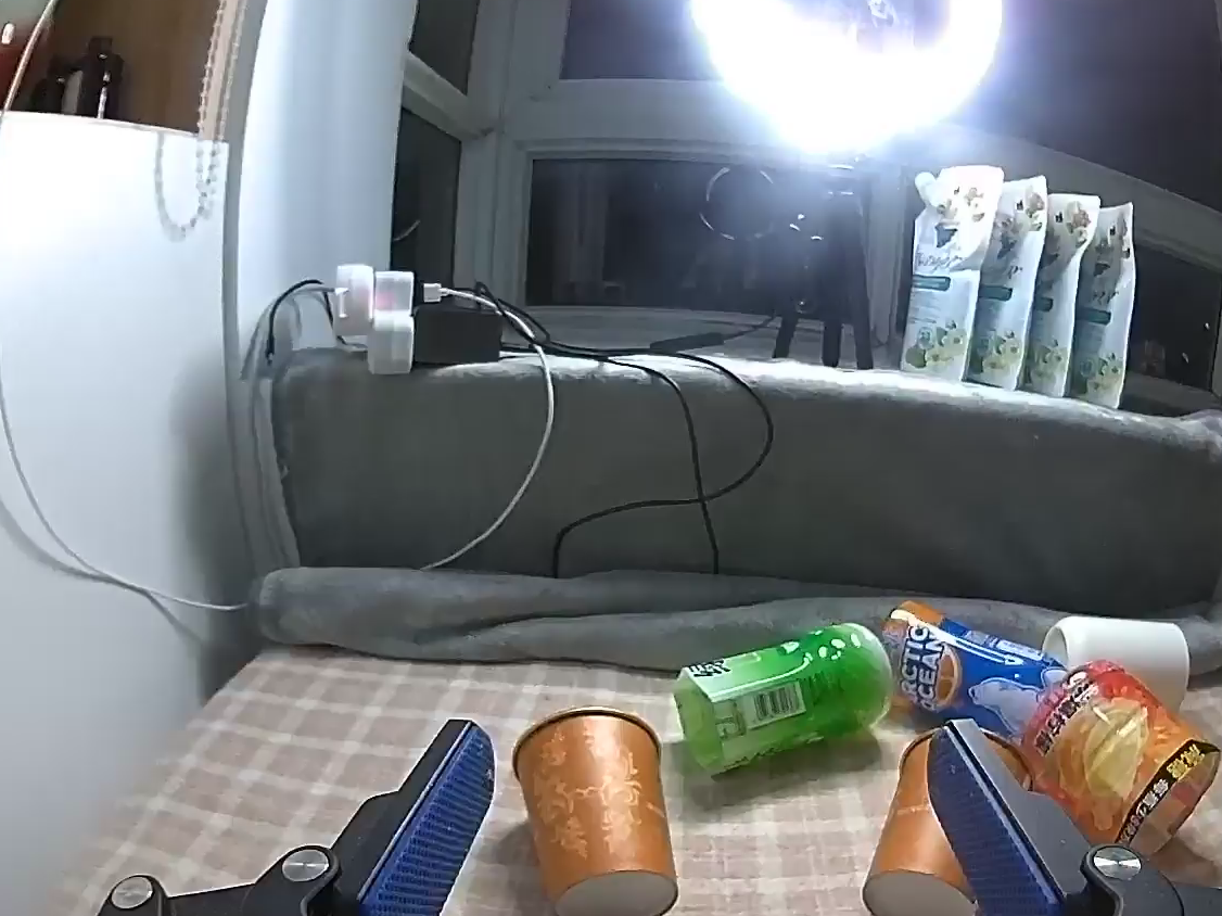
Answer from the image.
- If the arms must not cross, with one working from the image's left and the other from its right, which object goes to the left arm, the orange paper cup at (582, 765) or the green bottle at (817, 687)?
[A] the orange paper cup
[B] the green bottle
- A
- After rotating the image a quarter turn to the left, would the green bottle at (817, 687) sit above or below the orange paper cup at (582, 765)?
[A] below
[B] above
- B
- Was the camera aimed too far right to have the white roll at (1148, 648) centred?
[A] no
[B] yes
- A
